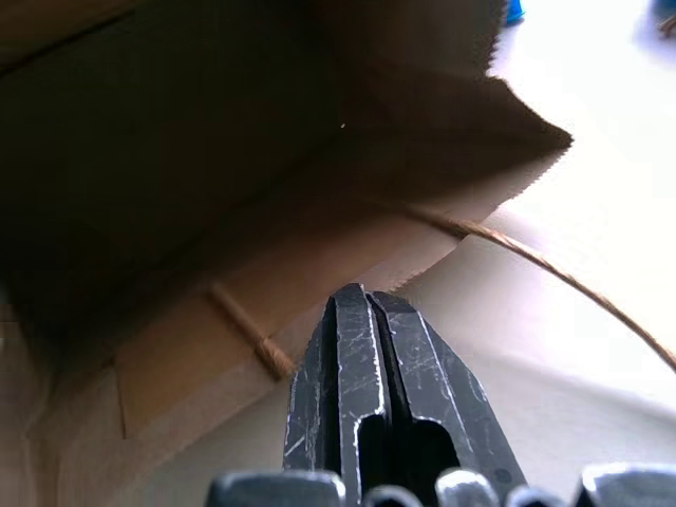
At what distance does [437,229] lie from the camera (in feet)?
0.41

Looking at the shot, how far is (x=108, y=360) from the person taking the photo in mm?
141

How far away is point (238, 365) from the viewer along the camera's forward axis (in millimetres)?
108

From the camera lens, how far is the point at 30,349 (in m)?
0.14

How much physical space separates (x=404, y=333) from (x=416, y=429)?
0.02m

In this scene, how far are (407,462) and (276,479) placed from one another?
0.066 ft

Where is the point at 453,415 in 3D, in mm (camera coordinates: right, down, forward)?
(17, 23, 59)

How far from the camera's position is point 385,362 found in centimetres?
6.9

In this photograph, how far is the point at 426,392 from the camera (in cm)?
6.2

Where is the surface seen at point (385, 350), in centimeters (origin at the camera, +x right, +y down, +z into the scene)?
(0.9, 1.7, 7.1)

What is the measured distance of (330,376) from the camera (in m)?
0.07

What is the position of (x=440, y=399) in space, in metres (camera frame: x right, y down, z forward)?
(0.016, 0.021, 0.061)

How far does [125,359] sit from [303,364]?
3.70 inches

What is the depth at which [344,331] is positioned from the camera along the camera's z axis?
72 millimetres

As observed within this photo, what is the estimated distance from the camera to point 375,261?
0.418 ft
